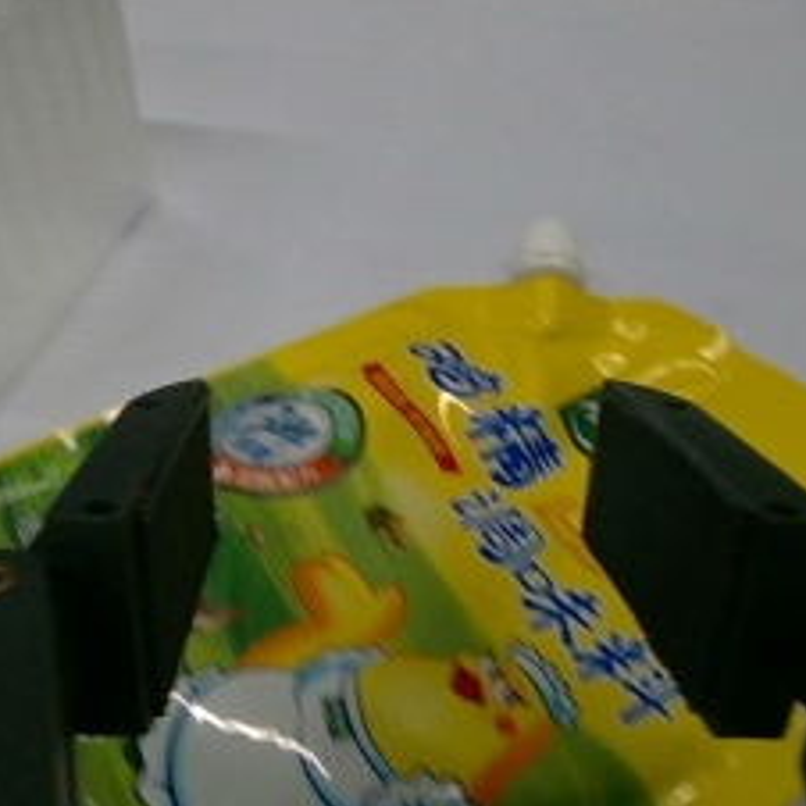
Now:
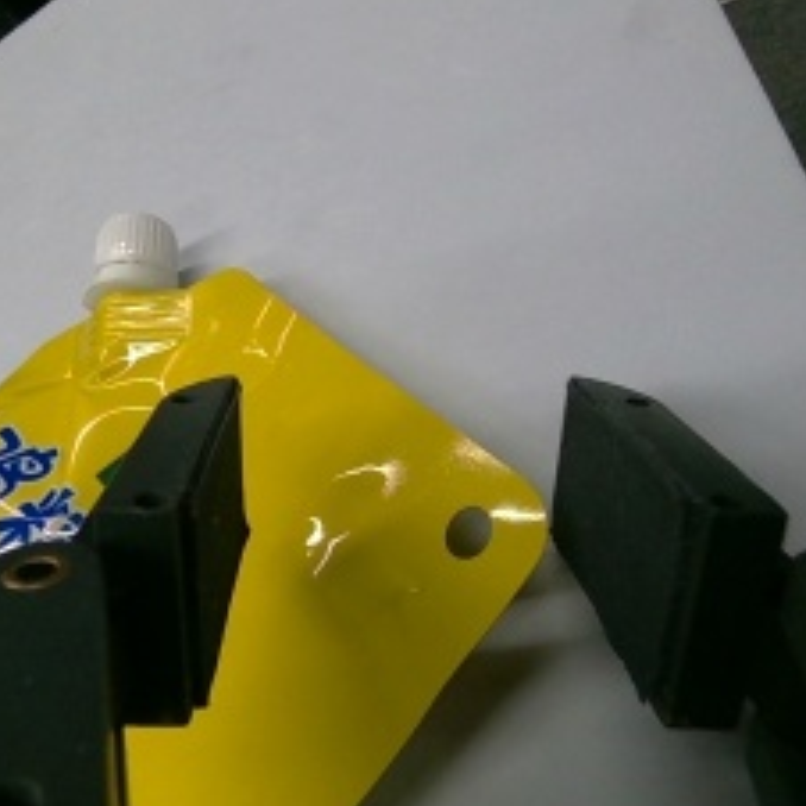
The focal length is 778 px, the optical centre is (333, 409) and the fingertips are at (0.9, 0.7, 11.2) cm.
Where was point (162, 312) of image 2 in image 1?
[589, 306]
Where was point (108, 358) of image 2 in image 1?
[548, 326]
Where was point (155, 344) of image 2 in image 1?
[584, 328]
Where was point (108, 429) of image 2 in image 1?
[555, 378]
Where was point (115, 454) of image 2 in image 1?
[567, 399]
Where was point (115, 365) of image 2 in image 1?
[557, 326]
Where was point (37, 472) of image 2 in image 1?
[490, 387]
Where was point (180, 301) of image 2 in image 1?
[604, 303]
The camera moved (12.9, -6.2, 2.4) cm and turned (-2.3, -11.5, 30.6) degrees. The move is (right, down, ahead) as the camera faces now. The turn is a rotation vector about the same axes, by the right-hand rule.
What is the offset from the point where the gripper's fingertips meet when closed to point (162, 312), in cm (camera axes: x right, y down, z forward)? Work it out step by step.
In image 1: (589, 306)
Lens distortion: small
Corrected for the turn = (589, 306) rotated by (2.3, 11.5, -30.6) degrees = (664, 95)
Shift in x = 664 - 162 = 502 px
Pixels from centre = 664 - 333 = 331 px
Depth = (focal length · move right - pixels from centre · move ahead) / shift = (778 · 12.9 - 331 · 2.4) / 502 = (10036.2 - 794.4) / 502 = 9241.8 / 502 = 18.4 cm
Right of the camera = (x - centre x) · depth / focal length = (162 - 333) · 18.4 / 778 = -4.0 cm
Down from the camera = (y - centre y) · depth / focal length = (312 - 409) · 18.4 / 778 = -2.3 cm
Offset = (right, down, depth) - fingertips = (-4.0, -2.3, 18.4) - (0.9, 0.7, 11.2) = (-4.9, -3.0, 7.2) cm
Would the fingertips close on that exact spot? no
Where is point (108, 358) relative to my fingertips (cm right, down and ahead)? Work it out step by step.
In image 1: (548, 326)
Lens distortion: small
Corrected for the turn = (548, 326) rotated by (2.3, 11.5, -30.6) degrees = (634, 140)
Shift in x = 634 - 108 = 526 px
Pixels from centre = 634 - 333 = 301 px
Depth = (focal length · move right - pixels from centre · move ahead) / shift = (778 · 12.9 - 301 · 2.4) / 526 = (10036.2 - 722.4) / 526 = 9313.8 / 526 = 17.7 cm
Right of the camera = (x - centre x) · depth / focal length = (108 - 333) · 17.7 / 778 = -5.1 cm
Down from the camera = (y - centre y) · depth / focal length = (358 - 409) · 17.7 / 778 = -1.2 cm
Offset = (right, down, depth) - fingertips = (-5.1, -1.2, 17.7) - (0.9, 0.7, 11.2) = (-6.0, -1.9, 6.5) cm
Would the fingertips close on that exact spot? no
